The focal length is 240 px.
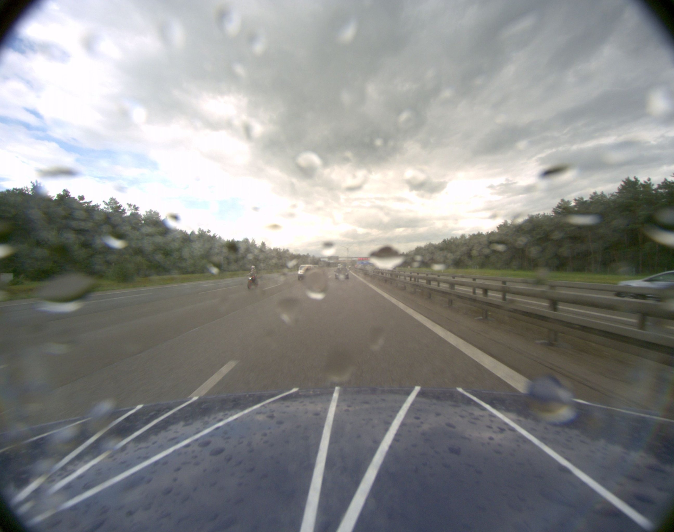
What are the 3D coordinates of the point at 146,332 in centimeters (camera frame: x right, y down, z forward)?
(-516, 172, 636)

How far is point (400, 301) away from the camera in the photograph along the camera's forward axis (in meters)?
10.5

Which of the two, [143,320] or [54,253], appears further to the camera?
[54,253]

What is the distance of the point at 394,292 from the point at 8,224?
45376 millimetres

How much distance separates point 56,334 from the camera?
6.48 m

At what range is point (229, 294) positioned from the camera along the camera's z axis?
15381mm

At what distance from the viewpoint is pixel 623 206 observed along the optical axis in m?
38.4

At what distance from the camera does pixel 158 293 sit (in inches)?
672

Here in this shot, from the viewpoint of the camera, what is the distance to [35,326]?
7617mm

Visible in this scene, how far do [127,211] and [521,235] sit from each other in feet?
310

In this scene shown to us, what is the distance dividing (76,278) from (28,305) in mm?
23990

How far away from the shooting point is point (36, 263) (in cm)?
2669

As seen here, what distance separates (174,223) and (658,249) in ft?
301

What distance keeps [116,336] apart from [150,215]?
65.0 meters

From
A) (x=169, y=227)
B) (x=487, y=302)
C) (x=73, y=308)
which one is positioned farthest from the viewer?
(x=169, y=227)

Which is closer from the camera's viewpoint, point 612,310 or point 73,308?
point 612,310

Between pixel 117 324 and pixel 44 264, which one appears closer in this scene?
pixel 117 324

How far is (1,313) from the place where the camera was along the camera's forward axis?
10.4m

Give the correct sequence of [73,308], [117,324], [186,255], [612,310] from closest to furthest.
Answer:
1. [612,310]
2. [117,324]
3. [73,308]
4. [186,255]

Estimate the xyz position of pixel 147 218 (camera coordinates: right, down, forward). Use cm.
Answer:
(-4096, -1085, 5084)

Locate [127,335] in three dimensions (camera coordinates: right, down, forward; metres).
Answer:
(-5.60, 1.77, 6.30)

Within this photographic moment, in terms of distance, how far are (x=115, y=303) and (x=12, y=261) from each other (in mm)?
25001

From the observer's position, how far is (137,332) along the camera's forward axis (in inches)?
253
